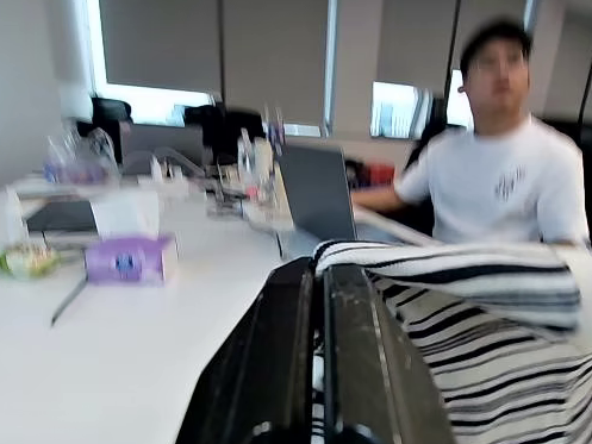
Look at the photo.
For this image, determine the depth of the tissue box located at (126, 260).
64.0 cm.
Can you tell how far the point at (142, 237) is from the camera?
67.4 cm.
the camera and the point at (128, 243) less than 100 cm apart? True or false?
True.
Report the point-to-point distance between the tissue box located at (126, 260) and the point at (422, 361).
65.9 cm.
Hey, which is nearer the camera, the point at (242, 219) or the point at (365, 295)?
The point at (365, 295).
Less than 14 cm between the lens and the point at (382, 263)? True or false?
True.
